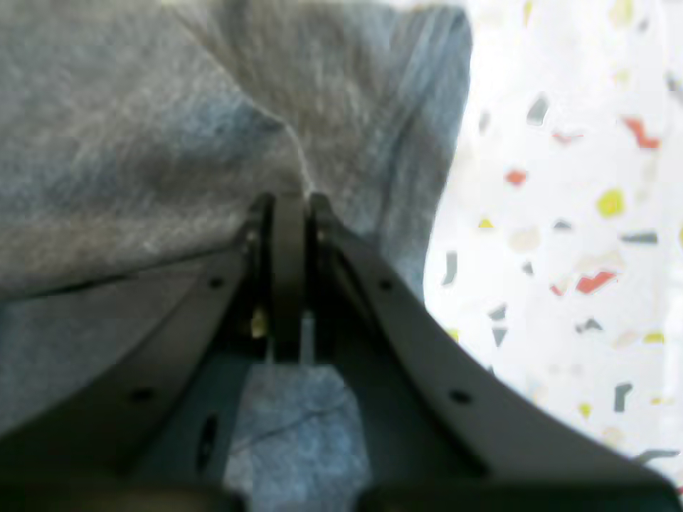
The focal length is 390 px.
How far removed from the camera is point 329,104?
0.124 metres

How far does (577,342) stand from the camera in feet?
0.584

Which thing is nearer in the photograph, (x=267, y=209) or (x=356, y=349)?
(x=356, y=349)

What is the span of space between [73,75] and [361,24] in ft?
0.294

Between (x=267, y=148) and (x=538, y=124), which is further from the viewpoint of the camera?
(x=538, y=124)

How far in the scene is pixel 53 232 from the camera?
0.384ft

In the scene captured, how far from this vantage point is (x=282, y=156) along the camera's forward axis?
0.409 feet

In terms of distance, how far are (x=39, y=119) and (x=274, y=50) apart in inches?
2.98

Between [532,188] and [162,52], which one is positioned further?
[532,188]

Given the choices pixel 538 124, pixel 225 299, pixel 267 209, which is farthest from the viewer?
pixel 538 124

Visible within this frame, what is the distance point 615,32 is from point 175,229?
17.2 centimetres

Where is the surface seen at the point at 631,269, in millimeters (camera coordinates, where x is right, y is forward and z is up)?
(119, 174, -6)

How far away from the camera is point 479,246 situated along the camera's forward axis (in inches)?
6.35

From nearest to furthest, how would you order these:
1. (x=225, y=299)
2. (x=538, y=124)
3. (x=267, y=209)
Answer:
(x=225, y=299) → (x=267, y=209) → (x=538, y=124)

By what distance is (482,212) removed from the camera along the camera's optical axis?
158 mm

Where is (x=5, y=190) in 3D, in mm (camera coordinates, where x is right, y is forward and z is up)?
(-107, 112, 21)

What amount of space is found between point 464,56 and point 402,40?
25 millimetres

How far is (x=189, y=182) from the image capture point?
4.79 inches

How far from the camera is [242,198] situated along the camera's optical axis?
0.411 ft

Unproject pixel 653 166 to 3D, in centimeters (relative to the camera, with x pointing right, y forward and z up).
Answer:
(12.1, 16.6, 3.5)

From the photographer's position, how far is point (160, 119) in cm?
11.4

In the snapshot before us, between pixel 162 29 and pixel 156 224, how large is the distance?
0.059 m

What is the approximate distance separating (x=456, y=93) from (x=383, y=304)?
9.2 cm
